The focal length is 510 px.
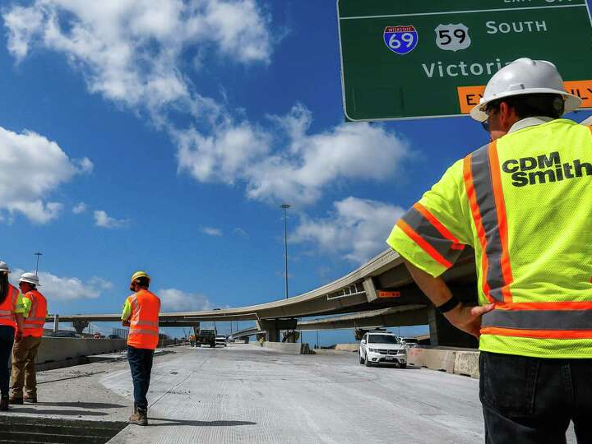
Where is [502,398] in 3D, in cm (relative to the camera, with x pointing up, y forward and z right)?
(-59, 172, 69)

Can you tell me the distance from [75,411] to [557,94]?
6.95m

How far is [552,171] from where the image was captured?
6.08 ft

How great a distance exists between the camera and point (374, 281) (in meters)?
37.4

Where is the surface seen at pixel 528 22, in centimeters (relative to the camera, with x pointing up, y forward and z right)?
(358, 924, 417)

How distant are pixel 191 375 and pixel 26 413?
8197 mm

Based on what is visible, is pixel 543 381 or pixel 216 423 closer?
pixel 543 381

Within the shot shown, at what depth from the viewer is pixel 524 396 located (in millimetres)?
1685

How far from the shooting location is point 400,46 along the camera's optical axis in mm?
9267

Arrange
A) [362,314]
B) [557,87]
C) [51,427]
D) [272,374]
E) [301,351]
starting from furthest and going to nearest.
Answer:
1. [362,314]
2. [301,351]
3. [272,374]
4. [51,427]
5. [557,87]

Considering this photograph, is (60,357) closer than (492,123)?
No

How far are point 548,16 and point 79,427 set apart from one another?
995cm

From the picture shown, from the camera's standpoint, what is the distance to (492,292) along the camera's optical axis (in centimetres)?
188

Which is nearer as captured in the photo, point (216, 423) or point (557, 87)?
point (557, 87)

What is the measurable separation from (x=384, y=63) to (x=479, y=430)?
20.3ft

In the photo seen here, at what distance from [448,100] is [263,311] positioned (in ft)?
233

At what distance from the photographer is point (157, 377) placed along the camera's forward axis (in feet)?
43.2

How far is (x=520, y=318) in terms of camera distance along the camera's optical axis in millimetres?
1766

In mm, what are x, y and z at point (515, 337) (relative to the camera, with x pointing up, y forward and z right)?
(-395, 1755, 751)

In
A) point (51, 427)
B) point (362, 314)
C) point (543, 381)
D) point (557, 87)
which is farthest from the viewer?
point (362, 314)

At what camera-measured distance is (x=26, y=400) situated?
308 inches

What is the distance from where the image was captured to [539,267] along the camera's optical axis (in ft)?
5.82

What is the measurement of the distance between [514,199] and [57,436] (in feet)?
19.6
